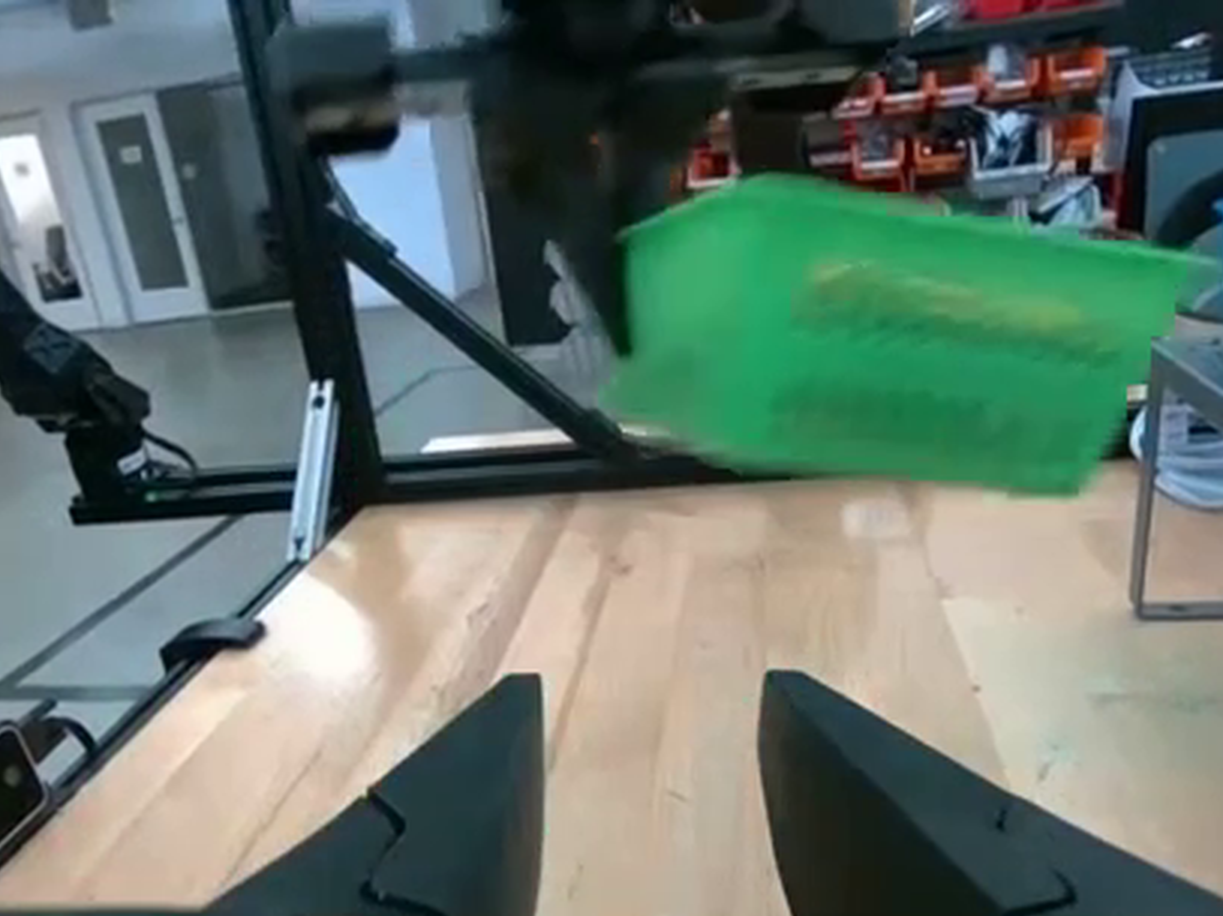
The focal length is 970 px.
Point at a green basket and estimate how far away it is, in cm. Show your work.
Location: (872, 334)
Opposite edges: (867, 474), (920, 212)
Size in pixels = sqrt((920 - 867)^2 + (474 - 212)^2) = 267 px
Real size ≈ 5.6 cm
Depth = focal length * real size / size in pixels = 970 * 5.6 / 267 = 20.3 cm
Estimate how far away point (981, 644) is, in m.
0.480
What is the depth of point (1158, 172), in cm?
195.0
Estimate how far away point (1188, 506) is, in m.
0.600
